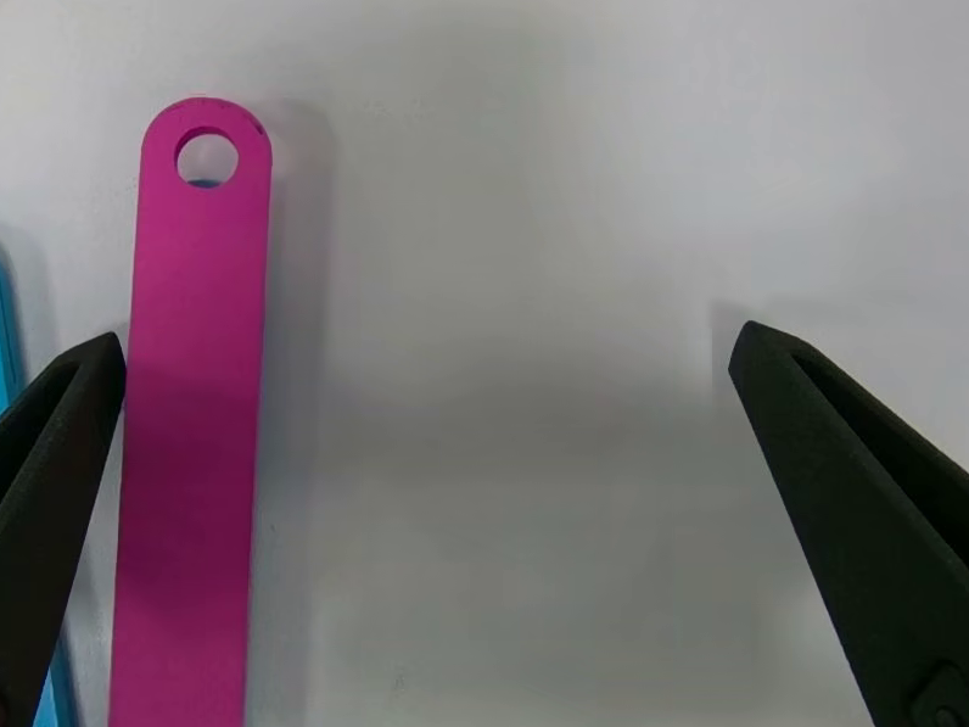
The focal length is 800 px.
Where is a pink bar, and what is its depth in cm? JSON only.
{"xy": [196, 318], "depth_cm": 11.8}
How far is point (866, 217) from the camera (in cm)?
13.7
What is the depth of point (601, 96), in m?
0.136
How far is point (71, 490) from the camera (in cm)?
10.4
